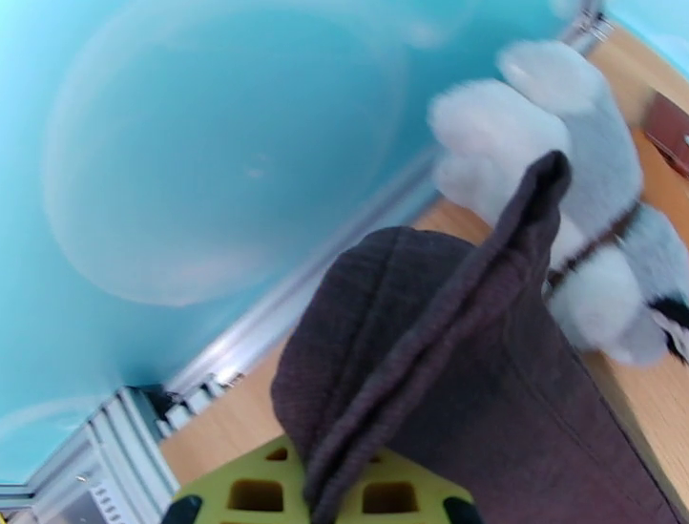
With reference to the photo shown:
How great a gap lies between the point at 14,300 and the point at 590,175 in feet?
1.201

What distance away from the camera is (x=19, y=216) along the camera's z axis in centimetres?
16.2

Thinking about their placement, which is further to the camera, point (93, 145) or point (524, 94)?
point (524, 94)

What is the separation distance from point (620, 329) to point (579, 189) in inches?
3.45

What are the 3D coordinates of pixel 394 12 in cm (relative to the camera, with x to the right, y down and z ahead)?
(3.7, -17.3, 23.7)

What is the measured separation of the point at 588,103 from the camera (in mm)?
200

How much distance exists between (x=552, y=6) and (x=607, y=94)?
24.2 centimetres

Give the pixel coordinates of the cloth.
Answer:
(426, 345)

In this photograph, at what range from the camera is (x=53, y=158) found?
159mm

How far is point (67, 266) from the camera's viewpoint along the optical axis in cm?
21.0

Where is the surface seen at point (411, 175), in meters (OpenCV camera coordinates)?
(0.067, -0.086, 0.388)

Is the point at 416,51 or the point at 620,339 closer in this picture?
the point at 620,339

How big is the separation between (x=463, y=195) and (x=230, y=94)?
0.594 ft

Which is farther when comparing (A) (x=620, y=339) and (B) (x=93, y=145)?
(A) (x=620, y=339)

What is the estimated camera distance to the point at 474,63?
33.9cm

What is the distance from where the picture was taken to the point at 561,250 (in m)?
0.225

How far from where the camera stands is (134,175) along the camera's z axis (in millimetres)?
204

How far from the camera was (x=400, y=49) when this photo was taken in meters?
0.268
